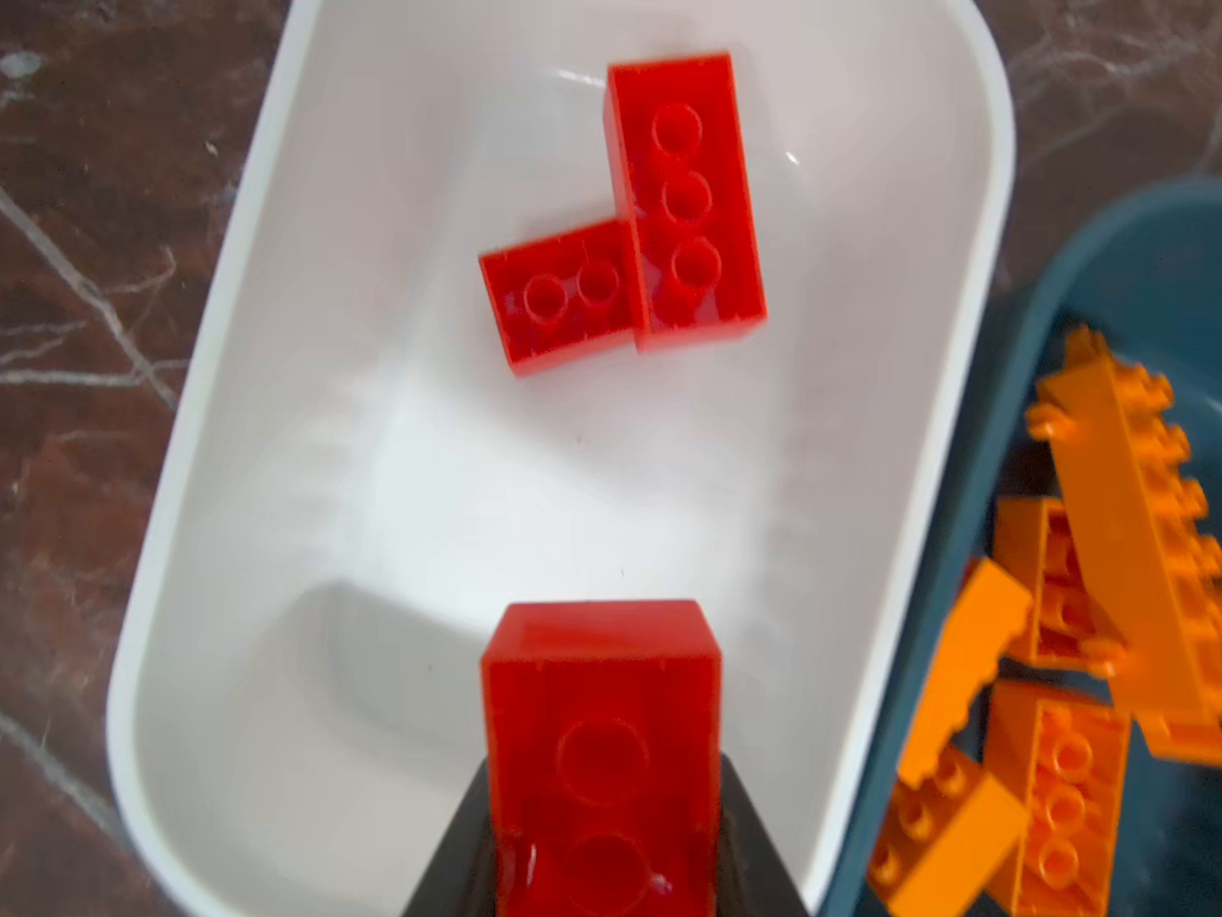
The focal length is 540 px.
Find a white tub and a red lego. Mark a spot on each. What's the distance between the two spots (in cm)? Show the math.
White tub: at (388, 487), depth ≈ 17.9 cm
Red lego: at (597, 675), depth ≈ 7.0 cm
Offset in the image plane ≈ 7.4 cm
Depth offset = 17.9 − 7.0 = 10.9 cm
Distance = √(offset in the image plane² + depth offset²) = √(7.4² + 10.9²) = 13.2 cm
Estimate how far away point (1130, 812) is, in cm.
19.6
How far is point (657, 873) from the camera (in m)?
0.072
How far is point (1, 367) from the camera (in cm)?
17.4
